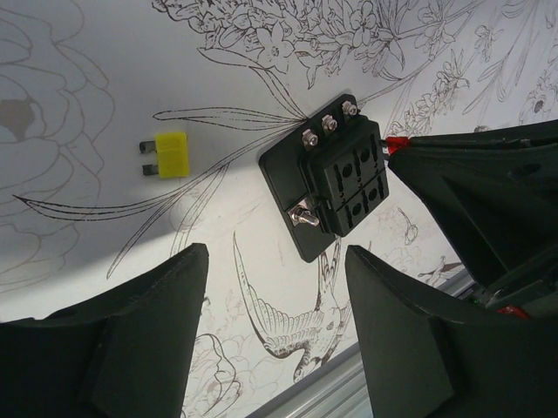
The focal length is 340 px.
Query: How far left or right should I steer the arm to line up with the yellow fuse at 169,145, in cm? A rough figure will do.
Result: It's 4 cm to the left.
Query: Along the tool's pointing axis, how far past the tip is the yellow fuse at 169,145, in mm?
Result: 29 mm along the approach axis.
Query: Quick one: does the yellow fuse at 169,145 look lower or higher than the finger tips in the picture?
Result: In the picture, the yellow fuse at 169,145 appears higher than the finger tips.
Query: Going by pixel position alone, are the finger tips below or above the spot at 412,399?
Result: In the picture, the finger tips are above the spot at 412,399.
